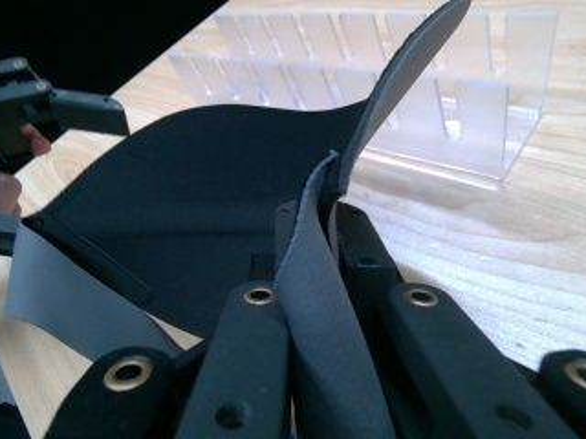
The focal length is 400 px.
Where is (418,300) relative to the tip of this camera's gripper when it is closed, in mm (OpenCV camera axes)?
(17, 9, -38)

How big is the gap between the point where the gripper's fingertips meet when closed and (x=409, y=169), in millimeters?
171

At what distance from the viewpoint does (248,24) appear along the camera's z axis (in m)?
0.37

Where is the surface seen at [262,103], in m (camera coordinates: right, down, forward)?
(-0.025, -0.097, 0.330)

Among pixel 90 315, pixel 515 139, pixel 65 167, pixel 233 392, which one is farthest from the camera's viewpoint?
pixel 65 167

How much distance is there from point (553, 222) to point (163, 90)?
42.4cm

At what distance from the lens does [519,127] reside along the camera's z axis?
10.05 inches

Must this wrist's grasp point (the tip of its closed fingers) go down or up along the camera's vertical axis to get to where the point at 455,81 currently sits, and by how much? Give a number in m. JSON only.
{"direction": "up", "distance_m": 0.077}

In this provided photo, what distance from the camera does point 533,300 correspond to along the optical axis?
0.19 metres

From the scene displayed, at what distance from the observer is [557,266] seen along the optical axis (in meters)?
0.20

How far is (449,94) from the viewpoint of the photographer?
22.4cm

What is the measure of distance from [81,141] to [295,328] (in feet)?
1.57

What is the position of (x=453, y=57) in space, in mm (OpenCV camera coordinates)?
(107, -108, 266)

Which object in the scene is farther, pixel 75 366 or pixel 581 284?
pixel 75 366

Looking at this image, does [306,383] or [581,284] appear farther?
[581,284]

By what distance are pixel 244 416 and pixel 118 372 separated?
0.84 inches

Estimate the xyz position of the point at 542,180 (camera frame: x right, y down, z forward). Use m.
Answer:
(0.142, -0.022, 0.227)

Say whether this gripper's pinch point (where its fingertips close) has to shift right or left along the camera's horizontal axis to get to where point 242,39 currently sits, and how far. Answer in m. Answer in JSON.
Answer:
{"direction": "left", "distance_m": 0.056}

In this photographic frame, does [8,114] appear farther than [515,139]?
No

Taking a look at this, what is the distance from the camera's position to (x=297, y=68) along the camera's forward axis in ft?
0.90

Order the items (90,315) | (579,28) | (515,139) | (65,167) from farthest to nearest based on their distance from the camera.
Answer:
(65,167)
(579,28)
(515,139)
(90,315)

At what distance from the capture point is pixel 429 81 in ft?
0.70

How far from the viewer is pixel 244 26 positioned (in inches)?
14.66

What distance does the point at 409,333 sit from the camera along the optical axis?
6.5 centimetres

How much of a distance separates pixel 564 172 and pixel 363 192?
0.373 ft

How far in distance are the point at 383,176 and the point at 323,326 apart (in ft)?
0.70

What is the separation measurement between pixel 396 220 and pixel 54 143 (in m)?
0.44
